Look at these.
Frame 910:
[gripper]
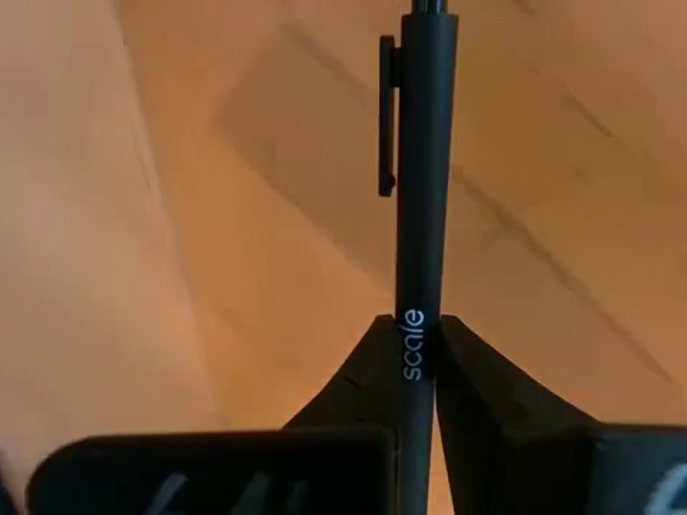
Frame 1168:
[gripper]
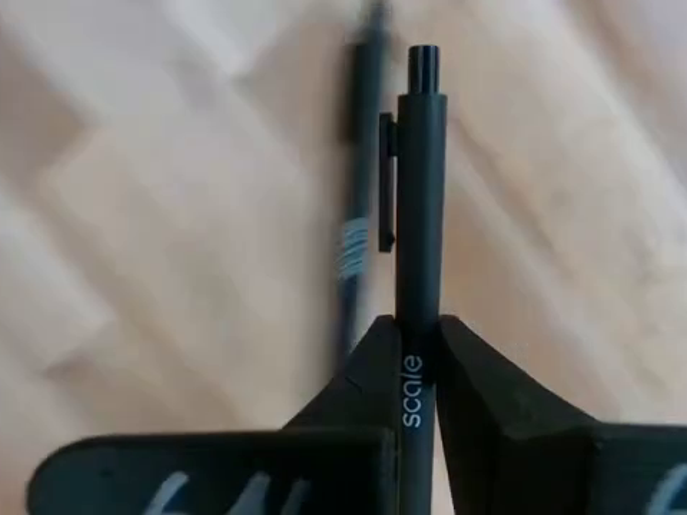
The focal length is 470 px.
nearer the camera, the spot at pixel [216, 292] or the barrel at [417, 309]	The barrel at [417, 309]
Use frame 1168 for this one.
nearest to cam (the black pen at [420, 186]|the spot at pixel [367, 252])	The black pen at [420, 186]
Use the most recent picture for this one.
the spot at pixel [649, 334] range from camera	15.3 centimeters
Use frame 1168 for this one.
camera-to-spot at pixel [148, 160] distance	16.0 centimeters
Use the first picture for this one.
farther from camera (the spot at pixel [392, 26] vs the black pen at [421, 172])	The spot at pixel [392, 26]
